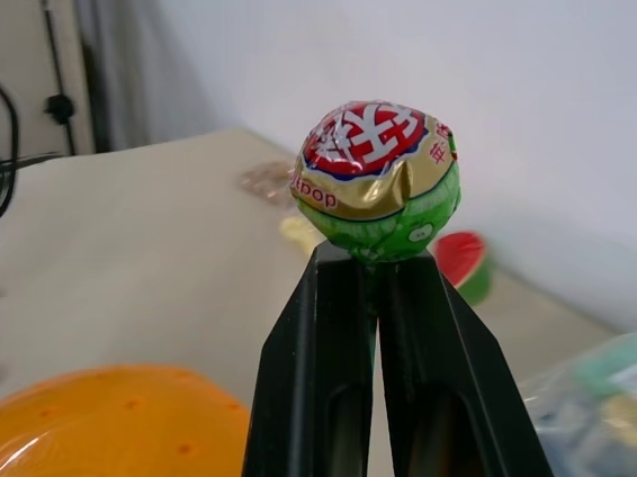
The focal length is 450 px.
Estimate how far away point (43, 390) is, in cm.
19.1
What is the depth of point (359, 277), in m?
0.072
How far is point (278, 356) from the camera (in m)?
0.063
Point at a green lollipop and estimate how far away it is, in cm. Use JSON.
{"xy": [377, 181], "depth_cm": 6.7}
